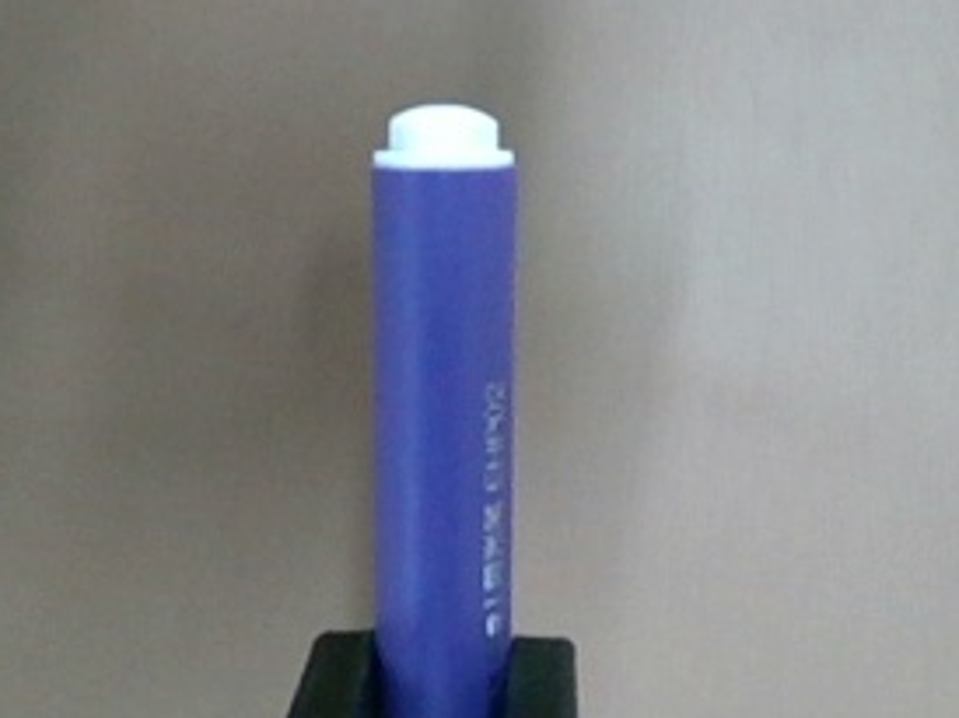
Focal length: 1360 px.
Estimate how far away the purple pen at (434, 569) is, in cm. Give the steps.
Real size ~ 1.5 cm
Edges: (376, 569), (509, 569)
Size in pixels = 509 - 376 = 133 px
Depth = focal length * real size / size in pixels = 1360 * 1.5 / 133 = 15.3 cm
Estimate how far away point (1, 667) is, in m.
0.267
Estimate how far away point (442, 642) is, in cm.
14.6
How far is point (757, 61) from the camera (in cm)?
25.2
